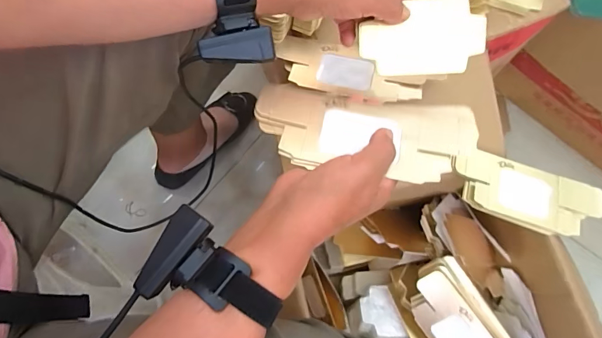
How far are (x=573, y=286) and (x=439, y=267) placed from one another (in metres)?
0.163

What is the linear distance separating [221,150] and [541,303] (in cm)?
59.6

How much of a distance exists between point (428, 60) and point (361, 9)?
104 millimetres

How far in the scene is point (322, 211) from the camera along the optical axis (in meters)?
0.284

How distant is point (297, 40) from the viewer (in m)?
0.533

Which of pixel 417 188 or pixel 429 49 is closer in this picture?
pixel 429 49

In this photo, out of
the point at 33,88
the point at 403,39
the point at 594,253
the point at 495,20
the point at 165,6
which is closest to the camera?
the point at 165,6

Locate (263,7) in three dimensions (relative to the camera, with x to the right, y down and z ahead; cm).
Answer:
(-3.5, -14.9, 35.5)

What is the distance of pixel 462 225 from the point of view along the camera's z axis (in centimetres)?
61.4

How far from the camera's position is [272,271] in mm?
272

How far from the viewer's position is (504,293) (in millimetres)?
632

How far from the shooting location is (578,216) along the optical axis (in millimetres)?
545

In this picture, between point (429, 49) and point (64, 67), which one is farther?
point (429, 49)

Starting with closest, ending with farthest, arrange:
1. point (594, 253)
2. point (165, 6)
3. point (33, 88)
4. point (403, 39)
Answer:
1. point (165, 6)
2. point (33, 88)
3. point (403, 39)
4. point (594, 253)

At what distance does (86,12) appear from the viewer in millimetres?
292

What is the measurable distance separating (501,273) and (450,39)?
0.407 metres

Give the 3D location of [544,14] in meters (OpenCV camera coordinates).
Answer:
(0.363, -0.231, 0.587)

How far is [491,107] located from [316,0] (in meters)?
0.304

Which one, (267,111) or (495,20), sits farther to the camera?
(495,20)

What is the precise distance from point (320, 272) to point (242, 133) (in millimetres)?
316

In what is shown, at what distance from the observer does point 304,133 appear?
360mm

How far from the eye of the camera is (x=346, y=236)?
2.136ft

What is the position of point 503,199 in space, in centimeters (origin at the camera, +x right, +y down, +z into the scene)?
(26.8, 4.0, 53.1)
